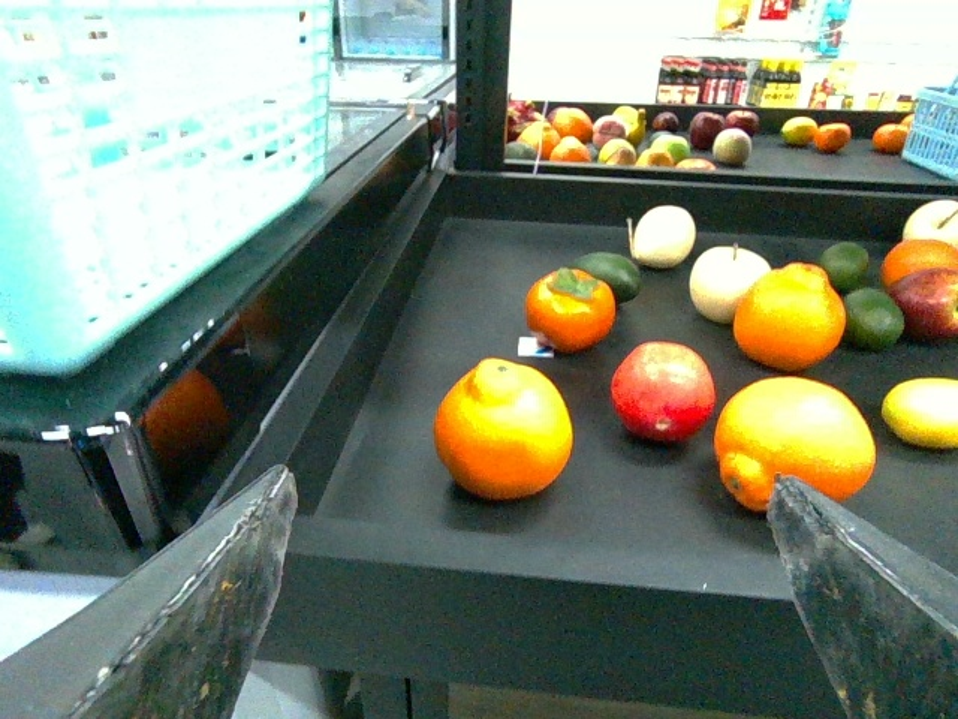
The large orange at 505,427 width (cm)? Number only.
9.3

